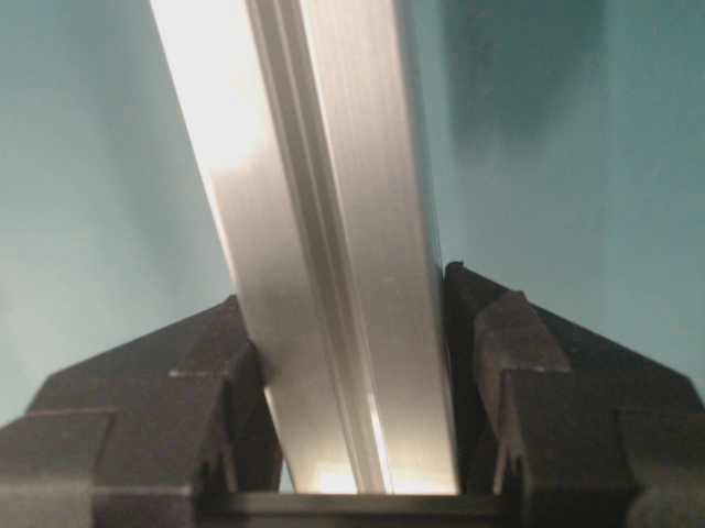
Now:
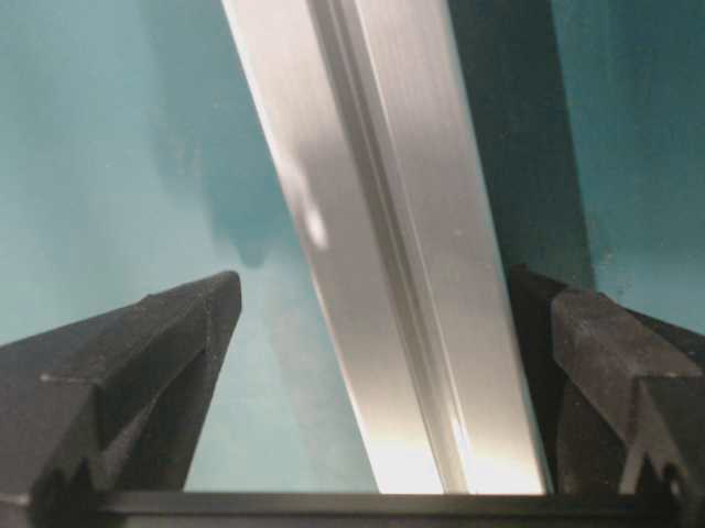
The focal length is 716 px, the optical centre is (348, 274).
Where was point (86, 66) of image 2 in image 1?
out of view
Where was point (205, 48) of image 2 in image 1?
out of view
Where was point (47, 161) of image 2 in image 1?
out of view
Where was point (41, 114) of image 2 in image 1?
out of view
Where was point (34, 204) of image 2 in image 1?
out of view
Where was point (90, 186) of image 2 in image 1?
out of view
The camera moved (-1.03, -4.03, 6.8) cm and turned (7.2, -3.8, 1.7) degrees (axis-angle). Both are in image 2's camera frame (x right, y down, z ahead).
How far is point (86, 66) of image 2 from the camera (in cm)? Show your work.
In image 1: out of view, so can't triangulate
Depth: about 15.9 cm
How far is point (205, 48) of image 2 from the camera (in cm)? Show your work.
In image 1: out of view, so can't triangulate
Depth: about 15.3 cm
